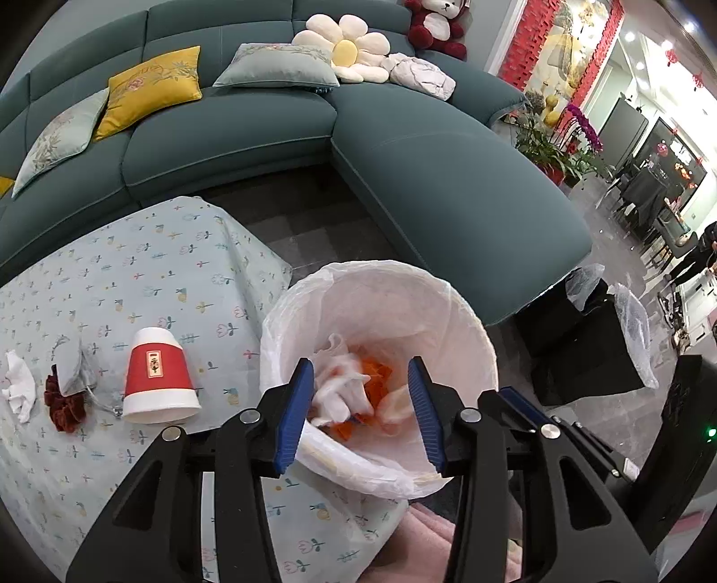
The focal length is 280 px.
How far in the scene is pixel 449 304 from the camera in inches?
12.64

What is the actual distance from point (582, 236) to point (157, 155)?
1331 millimetres

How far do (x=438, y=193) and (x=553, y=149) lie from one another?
142.5cm

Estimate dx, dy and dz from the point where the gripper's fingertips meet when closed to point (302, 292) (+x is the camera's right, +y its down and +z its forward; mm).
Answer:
(-56, -34, 137)

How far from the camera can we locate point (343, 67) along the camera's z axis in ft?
3.04

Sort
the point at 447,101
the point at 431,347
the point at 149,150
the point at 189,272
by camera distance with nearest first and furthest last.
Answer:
the point at 189,272 → the point at 431,347 → the point at 149,150 → the point at 447,101

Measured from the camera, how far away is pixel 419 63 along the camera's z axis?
1.04 m

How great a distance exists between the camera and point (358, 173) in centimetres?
70.2

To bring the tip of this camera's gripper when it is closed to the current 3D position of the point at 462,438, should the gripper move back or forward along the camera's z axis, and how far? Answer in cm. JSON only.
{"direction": "back", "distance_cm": 6.0}

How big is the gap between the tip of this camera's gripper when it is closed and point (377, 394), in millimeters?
331

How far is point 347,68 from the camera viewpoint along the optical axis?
0.95 m

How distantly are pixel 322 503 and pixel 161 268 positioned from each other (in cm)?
32.3

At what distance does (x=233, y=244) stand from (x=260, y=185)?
2.558 feet

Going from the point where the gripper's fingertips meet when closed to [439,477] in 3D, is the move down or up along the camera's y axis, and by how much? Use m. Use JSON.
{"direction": "down", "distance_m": 0.129}

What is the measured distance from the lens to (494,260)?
0.50 meters

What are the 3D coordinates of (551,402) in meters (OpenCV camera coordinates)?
(0.656, 0.378, 0.721)

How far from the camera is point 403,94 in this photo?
921mm

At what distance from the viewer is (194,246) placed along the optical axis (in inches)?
12.33

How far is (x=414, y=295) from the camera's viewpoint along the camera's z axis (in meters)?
0.34

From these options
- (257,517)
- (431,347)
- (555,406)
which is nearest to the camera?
(257,517)

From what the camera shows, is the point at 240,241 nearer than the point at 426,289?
No

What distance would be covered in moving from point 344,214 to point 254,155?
425 millimetres

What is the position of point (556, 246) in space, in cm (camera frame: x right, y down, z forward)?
(52.0, -12.0, 58.9)

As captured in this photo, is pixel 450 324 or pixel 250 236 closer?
pixel 450 324

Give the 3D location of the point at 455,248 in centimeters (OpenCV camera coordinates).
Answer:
(18.9, -8.5, 52.0)

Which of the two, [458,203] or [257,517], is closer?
[257,517]

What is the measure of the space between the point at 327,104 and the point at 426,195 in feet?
1.75
